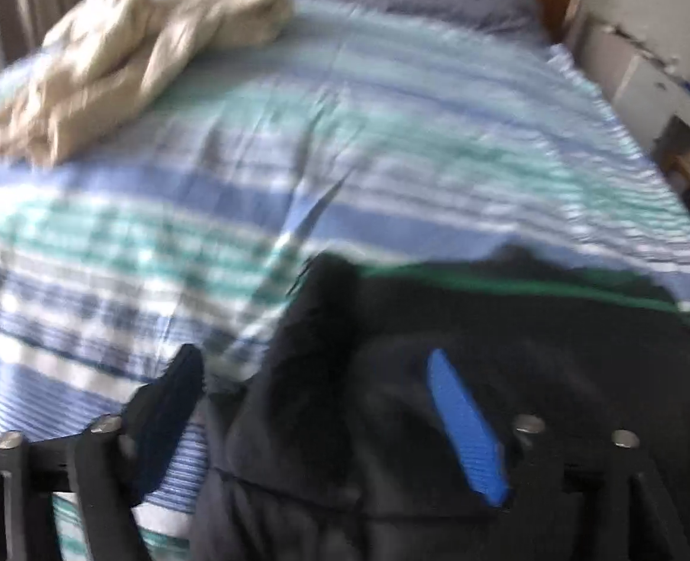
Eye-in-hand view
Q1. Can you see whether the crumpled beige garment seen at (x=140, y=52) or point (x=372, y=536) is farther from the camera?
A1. crumpled beige garment seen at (x=140, y=52)

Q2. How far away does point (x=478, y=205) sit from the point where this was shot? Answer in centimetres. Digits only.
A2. 33.9

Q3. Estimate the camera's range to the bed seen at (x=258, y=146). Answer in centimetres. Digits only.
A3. 32.2

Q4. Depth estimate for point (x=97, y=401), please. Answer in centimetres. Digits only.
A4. 15.8

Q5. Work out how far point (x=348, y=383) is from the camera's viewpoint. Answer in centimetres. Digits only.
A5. 16.8

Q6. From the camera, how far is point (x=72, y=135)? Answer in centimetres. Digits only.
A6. 24.7

